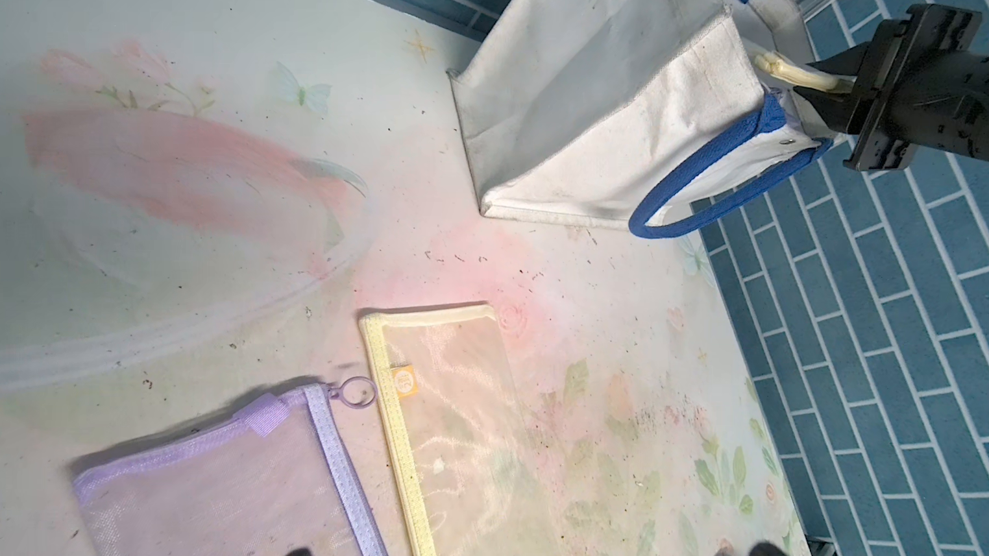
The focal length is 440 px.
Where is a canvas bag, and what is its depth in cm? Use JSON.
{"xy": [621, 112], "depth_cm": 33.0}
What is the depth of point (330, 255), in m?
0.315
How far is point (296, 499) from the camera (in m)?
0.260
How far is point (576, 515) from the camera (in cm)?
38.7
